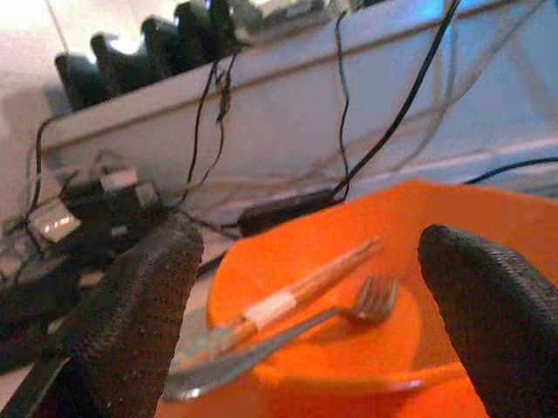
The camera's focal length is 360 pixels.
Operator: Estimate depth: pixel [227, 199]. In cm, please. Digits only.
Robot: 55.2
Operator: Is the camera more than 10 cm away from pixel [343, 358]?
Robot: yes
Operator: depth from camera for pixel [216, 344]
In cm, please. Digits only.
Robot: 14.4
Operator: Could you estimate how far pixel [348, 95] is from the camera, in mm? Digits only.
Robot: 445
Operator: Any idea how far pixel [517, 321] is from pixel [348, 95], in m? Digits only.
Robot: 0.420
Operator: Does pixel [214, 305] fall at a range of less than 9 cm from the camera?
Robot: no
